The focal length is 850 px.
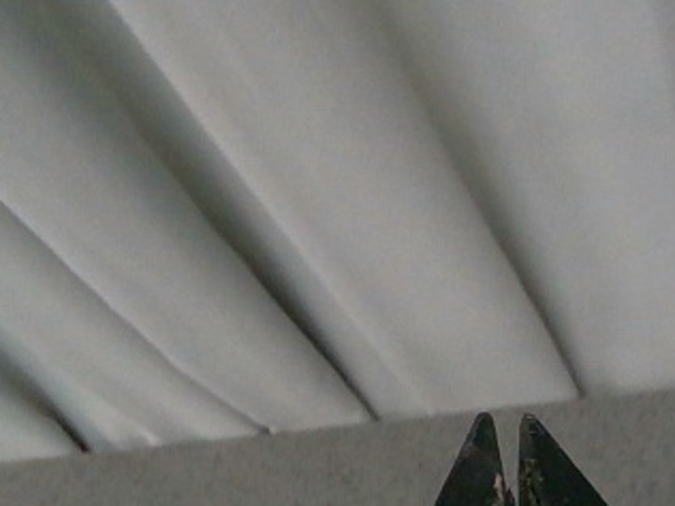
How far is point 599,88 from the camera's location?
1.100 ft

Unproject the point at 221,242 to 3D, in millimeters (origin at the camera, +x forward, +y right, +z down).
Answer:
(483, -64, -6)

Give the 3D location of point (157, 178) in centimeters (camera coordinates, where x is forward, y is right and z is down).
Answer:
(44.8, -9.2, -3.9)

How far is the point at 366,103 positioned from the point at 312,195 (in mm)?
55

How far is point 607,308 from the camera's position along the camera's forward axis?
1.503ft

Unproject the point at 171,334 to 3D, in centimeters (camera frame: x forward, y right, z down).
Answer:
(49.9, -9.4, 4.7)

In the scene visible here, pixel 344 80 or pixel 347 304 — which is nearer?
pixel 344 80

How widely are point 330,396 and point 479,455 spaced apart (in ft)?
1.54

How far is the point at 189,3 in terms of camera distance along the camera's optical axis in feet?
1.08

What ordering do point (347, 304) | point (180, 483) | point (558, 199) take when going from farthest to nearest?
point (180, 483) → point (347, 304) → point (558, 199)

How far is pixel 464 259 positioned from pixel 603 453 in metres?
0.14

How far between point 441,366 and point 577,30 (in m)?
0.23

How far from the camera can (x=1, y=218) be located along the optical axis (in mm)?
472

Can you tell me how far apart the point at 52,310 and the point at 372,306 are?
0.20 m

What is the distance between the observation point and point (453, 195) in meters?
0.40

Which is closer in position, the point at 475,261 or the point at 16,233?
the point at 475,261

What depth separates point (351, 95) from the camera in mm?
357

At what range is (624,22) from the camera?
0.991 ft

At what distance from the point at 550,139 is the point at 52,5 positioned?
0.770 ft

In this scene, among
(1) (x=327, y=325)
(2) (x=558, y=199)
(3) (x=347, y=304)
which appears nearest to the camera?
(2) (x=558, y=199)

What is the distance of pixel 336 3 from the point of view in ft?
1.10

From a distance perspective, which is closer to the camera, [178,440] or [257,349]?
[257,349]

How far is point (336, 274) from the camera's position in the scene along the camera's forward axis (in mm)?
435
